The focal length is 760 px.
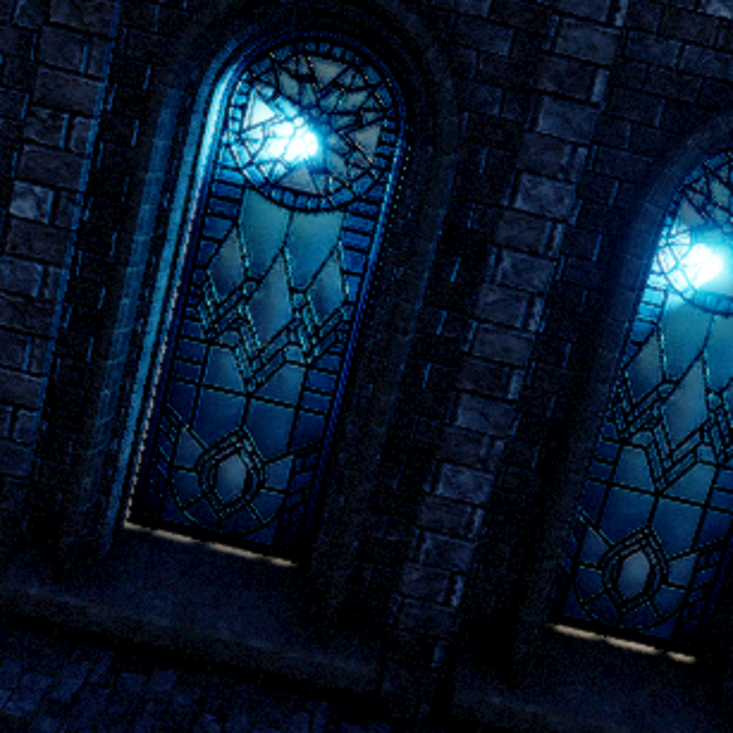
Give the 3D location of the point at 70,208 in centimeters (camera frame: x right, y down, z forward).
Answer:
(-186, -101, 469)

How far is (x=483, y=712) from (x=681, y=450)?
219 centimetres

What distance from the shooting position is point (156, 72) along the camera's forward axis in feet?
14.7

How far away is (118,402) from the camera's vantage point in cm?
509

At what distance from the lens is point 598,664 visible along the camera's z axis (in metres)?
5.81

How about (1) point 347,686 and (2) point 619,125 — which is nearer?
(2) point 619,125

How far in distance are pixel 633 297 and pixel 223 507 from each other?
3.23 metres

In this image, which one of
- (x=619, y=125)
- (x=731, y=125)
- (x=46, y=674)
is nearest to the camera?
(x=731, y=125)

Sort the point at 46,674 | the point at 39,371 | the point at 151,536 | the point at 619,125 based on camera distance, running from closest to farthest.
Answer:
the point at 619,125
the point at 39,371
the point at 46,674
the point at 151,536

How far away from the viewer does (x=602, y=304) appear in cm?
479

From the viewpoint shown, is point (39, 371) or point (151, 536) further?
point (151, 536)

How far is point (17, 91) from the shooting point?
4.53m

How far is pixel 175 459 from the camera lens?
224 inches

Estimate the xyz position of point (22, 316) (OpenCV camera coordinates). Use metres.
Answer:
(-2.20, -0.35, 4.91)

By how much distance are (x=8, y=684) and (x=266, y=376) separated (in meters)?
2.45

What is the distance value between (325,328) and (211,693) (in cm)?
254

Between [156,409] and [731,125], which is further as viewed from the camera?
[156,409]

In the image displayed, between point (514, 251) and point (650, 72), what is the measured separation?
1.38m

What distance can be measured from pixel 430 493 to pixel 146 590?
197cm

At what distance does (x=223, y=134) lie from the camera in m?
4.97

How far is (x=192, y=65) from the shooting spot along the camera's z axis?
4330 mm

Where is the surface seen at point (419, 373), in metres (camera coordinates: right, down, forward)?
(0.34, 0.01, 5.06)

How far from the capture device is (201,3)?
14.3 feet
